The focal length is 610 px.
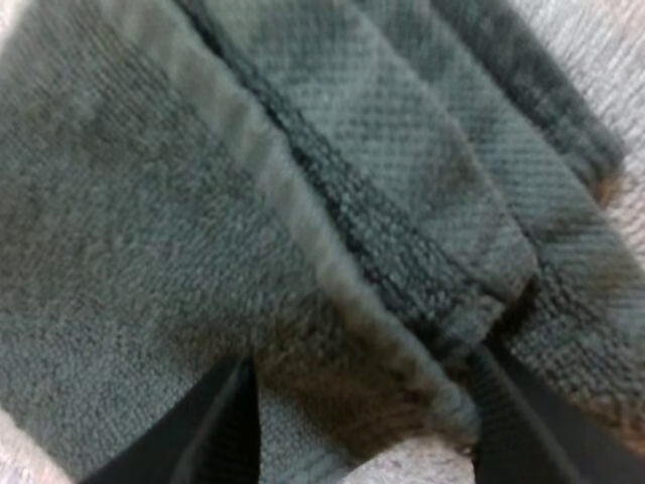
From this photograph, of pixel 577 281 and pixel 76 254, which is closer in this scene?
pixel 577 281

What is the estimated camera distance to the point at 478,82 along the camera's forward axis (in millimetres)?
124

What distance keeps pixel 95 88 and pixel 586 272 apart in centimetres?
11.7

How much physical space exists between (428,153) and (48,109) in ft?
0.310

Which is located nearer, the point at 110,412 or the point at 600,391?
the point at 600,391

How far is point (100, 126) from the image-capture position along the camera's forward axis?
14.7 cm

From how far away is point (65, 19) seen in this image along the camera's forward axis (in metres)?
0.145

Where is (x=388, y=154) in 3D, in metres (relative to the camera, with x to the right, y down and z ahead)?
(0.012, -0.019, 0.122)

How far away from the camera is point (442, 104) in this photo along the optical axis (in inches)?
4.83

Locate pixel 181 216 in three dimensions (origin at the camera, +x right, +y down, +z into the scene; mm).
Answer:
(-35, -8, 146)

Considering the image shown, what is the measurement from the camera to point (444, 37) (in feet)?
0.403

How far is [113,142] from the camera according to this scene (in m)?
0.147

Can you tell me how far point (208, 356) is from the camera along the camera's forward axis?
152mm

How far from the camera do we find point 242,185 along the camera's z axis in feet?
0.460

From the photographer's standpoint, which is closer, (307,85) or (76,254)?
(307,85)

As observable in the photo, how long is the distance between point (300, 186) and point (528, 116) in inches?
1.93

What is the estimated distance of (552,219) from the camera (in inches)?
4.85

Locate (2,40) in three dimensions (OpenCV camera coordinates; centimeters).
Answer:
(-8.0, -5.1, 15.0)

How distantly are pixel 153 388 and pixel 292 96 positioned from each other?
0.084 metres

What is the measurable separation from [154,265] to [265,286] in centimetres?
3.0

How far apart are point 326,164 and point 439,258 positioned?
1.18 inches
